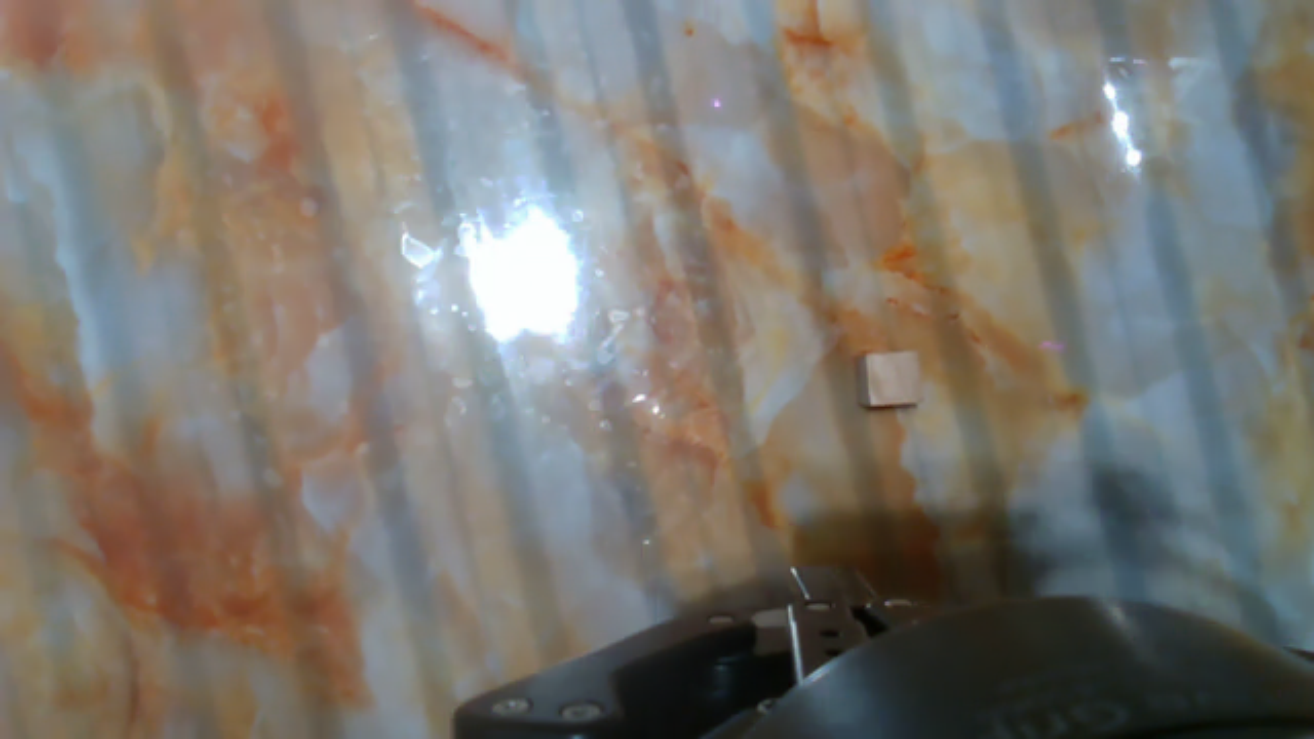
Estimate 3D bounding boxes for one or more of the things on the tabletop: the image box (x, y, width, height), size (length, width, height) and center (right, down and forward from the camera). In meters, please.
- small wooden cube: [858, 351, 64, 58], [0.022, 0.021, 0.020], [0.088, 0.004, 0.355] m

